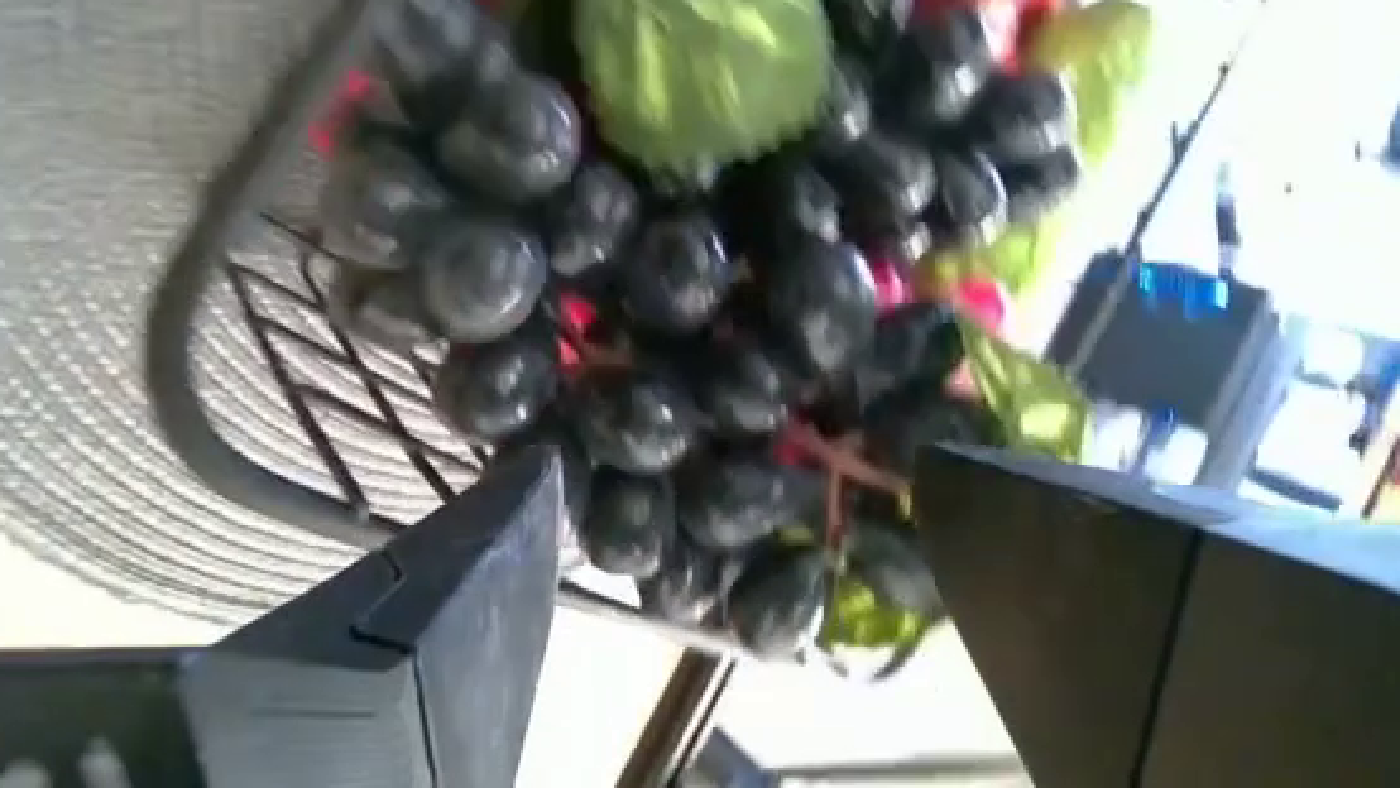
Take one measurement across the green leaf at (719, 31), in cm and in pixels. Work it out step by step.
Real size ~ 4.1 cm
Endpoints: (574, 31), (830, 31)
Size in pixels = 830 - 574 = 256 px
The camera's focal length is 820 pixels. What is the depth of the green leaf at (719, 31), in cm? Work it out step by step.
Distance from the camera = focal length * real size / size in pixels = 820 * 4.1 / 256 = 13.1 cm
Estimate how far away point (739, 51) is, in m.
0.125
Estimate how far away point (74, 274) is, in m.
0.183
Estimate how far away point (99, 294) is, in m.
0.188
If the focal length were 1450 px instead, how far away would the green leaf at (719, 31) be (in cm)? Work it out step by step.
Distance from the camera = focal length * real size / size in pixels = 1450 * 4.1 / 256 = 23.2 cm
